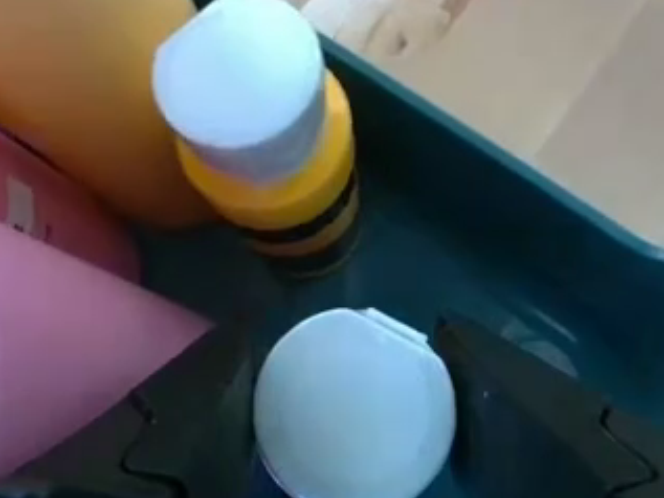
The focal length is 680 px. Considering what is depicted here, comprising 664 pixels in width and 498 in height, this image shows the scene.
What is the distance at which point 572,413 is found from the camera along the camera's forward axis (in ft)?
0.240

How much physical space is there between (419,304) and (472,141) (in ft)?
0.188

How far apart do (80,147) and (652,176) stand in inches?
6.09

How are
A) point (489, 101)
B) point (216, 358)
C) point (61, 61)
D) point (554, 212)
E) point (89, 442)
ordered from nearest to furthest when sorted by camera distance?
point (89, 442)
point (216, 358)
point (61, 61)
point (554, 212)
point (489, 101)

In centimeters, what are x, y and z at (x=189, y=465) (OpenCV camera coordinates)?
(-1.3, 2.0, 6.2)

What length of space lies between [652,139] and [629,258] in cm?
7.2

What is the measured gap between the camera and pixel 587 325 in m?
0.179

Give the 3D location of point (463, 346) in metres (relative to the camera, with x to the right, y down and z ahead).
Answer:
(0.018, 0.013, 0.093)

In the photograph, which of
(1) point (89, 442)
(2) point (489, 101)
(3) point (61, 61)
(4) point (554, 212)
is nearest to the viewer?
(1) point (89, 442)

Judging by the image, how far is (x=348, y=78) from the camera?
0.160 m

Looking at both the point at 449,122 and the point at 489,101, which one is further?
the point at 489,101

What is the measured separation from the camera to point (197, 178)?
0.121 m

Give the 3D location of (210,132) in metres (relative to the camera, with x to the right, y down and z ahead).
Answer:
(-0.018, -0.018, 0.101)

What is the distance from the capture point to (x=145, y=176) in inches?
6.15

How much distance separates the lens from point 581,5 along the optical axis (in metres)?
0.211

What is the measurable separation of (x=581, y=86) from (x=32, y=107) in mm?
156

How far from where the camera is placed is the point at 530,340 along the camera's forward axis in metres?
0.185

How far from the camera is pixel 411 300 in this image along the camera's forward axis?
0.627 feet

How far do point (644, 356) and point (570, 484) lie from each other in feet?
0.372

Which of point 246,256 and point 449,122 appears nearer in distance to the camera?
point 449,122

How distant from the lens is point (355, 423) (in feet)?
0.289

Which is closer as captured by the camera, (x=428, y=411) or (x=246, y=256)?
(x=428, y=411)

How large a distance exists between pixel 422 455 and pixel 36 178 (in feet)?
0.321
